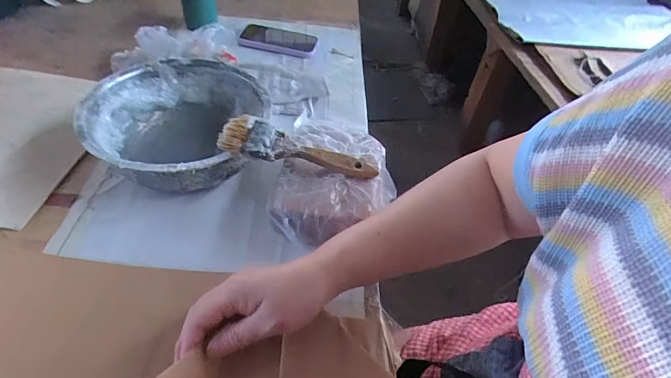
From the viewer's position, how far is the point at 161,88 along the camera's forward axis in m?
0.52

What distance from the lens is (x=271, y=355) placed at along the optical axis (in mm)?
304

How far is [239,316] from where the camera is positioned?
0.29 metres

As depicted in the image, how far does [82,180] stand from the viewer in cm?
45.4

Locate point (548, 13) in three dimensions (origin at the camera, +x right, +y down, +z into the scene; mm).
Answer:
(726, -597, 1242)

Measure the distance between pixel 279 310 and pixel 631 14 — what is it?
163.8 cm

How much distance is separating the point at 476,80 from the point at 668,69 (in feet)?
3.74

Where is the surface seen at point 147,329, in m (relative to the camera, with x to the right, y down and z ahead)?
(-0.172, 0.128, 0.334)

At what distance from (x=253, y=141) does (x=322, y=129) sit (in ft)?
0.37

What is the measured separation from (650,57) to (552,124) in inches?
2.87

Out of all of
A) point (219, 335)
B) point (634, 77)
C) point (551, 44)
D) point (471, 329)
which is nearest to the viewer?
point (634, 77)

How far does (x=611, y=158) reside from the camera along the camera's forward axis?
0.722 feet

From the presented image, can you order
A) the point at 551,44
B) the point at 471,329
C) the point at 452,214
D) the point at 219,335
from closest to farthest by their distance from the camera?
the point at 219,335 < the point at 452,214 < the point at 471,329 < the point at 551,44

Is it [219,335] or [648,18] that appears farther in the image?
[648,18]

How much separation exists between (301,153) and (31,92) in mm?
445

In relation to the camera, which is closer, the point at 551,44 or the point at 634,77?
the point at 634,77

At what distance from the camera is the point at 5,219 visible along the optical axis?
40.5cm

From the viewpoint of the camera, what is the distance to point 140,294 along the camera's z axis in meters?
0.35

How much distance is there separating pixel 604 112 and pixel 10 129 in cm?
65.3

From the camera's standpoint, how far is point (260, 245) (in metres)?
0.41

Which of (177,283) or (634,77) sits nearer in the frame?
(634,77)

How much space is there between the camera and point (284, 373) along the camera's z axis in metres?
0.30

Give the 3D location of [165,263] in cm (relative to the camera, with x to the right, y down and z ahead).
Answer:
(-18.7, 8.2, 40.2)
